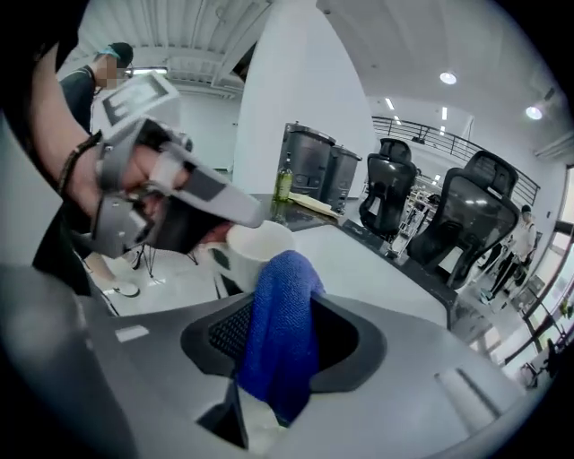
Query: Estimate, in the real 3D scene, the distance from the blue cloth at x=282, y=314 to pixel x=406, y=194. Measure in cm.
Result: 122.6 centimetres
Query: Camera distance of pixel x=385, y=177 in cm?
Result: 93.4 centimetres
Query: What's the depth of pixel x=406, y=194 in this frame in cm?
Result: 82.4 centimetres
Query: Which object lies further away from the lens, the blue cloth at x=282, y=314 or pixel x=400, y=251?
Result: Pixel x=400, y=251
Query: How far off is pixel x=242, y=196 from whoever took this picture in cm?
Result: 11.1 centimetres
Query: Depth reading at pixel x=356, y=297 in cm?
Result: 21.6 centimetres
